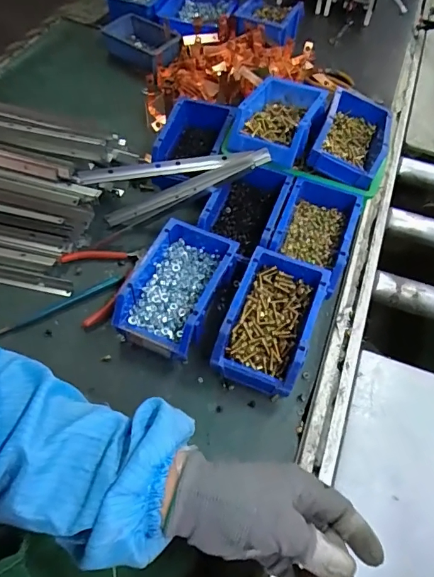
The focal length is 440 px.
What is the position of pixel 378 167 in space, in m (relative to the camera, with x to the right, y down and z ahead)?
(0.232, -0.174, 0.614)

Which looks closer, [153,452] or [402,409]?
[153,452]

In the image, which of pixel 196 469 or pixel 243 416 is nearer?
pixel 196 469

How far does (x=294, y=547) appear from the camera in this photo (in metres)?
0.283

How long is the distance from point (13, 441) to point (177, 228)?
1.167 ft

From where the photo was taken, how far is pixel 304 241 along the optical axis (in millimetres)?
617

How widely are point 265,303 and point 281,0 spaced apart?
82.6cm

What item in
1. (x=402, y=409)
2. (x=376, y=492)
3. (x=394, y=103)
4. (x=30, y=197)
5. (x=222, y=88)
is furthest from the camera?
(x=394, y=103)

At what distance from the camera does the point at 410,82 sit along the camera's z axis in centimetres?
95.1

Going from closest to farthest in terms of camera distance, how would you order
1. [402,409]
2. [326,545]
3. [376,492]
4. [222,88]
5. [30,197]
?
[326,545]
[376,492]
[402,409]
[30,197]
[222,88]

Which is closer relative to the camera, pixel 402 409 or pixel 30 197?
pixel 402 409

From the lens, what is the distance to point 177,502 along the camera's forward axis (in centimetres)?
29.5

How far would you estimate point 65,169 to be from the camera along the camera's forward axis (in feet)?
2.071

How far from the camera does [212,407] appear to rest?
0.516 m

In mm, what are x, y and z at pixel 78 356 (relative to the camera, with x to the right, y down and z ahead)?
(-172, 85, 545)

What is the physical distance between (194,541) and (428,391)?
0.375 metres

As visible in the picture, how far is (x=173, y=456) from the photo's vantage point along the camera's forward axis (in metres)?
0.306

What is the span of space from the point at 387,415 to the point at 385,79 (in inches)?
29.28

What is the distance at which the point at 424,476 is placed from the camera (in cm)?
50.0

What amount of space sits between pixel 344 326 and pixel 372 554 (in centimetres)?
33.7

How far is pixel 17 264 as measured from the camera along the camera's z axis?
1.987 feet

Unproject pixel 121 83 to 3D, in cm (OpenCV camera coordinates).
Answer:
(-20.2, -43.6, 92.0)

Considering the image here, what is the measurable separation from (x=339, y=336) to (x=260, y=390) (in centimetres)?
15.4
